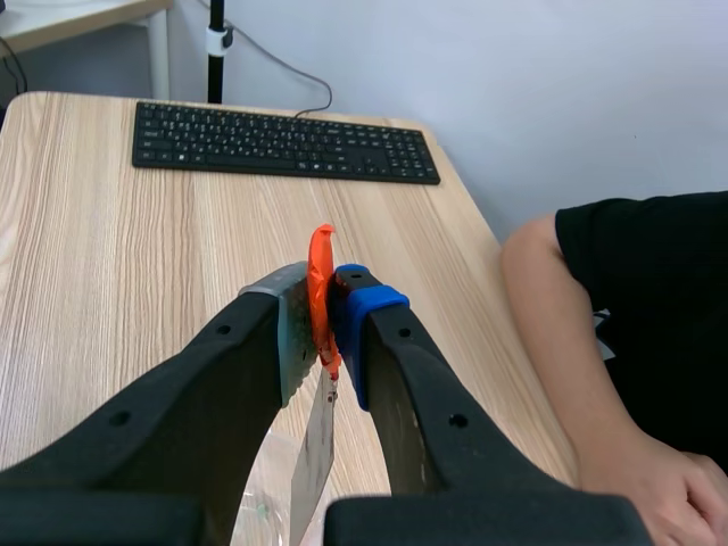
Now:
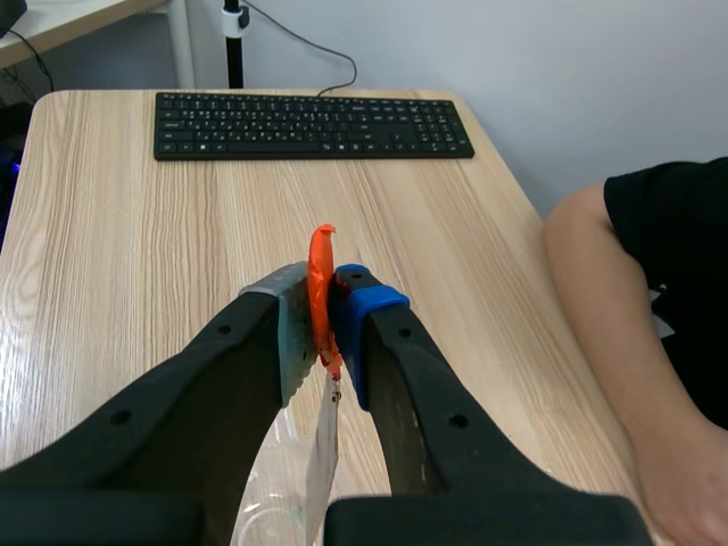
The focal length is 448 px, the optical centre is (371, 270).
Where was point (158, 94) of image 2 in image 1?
[138, 104]
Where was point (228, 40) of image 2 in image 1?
[210, 57]
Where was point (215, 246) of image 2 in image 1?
[190, 253]
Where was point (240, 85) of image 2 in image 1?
[219, 101]
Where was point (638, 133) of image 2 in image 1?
[587, 172]
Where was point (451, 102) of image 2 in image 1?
[420, 132]
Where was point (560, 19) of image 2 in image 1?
[521, 66]
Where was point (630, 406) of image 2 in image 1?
[575, 417]
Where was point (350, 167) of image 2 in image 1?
[324, 186]
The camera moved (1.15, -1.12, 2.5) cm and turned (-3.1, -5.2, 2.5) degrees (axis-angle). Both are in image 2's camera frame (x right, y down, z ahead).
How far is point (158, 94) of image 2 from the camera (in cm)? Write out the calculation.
Same point in image 1: (138, 104)
Lens distortion: small
Corrected for the turn = (138, 104) rotated by (3.1, 5.2, -2.5) degrees = (176, 93)
Shift in x = 176 - 158 = 18 px
Pixels from centre = 176 - 371 = -195 px
Depth = (focal length · move right - pixels from centre · move ahead) / shift = (448 · 1.15 - (-195) · 2.5) / 18 = (515.2 - (-487.5)) / 18 = 1002.7 / 18 = 55.7 cm
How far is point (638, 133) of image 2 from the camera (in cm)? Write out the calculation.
Same point in image 1: (587, 172)
Lens distortion: small
Corrected for the turn = (587, 172) rotated by (3.1, 5.2, -2.5) degrees = (638, 130)
Shift in y = 130 - 133 = -3 px, too small to triangulate
Estimated depth ≈ 62.8 cm
